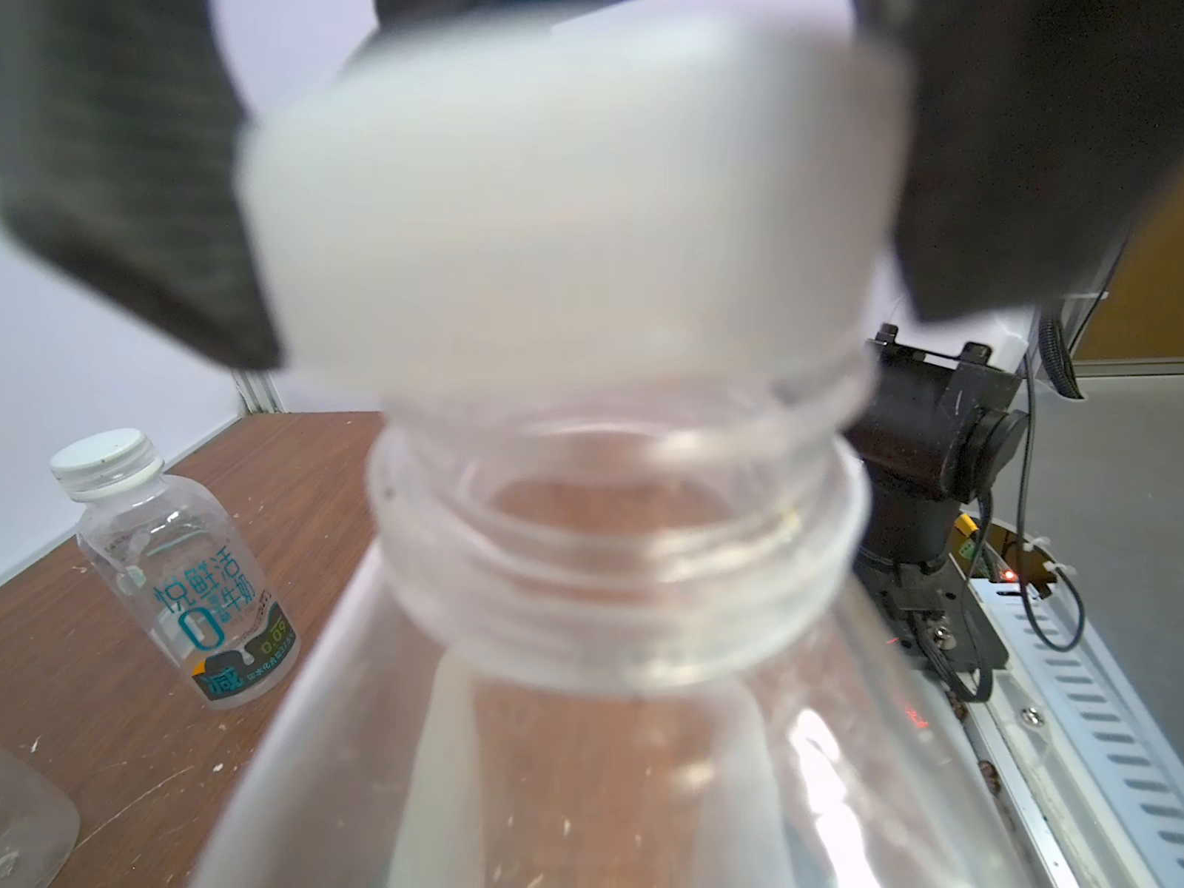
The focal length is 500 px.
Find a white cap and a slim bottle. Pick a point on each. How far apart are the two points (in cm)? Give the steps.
White cap: at (114, 460), depth: about 23.5 cm
Slim bottle: at (158, 538), depth: about 25.4 cm
Gap across the image: about 3.7 cm
Depth gap = 25.4 - 23.5 = 1.9 cm
Distance = sqrt(gap across the image^2 + depth gap^2) = sqrt(3.7^2 + 1.9^2) = 4.2 cm
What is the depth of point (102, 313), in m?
0.51
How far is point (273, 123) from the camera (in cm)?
6.2
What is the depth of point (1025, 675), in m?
0.28
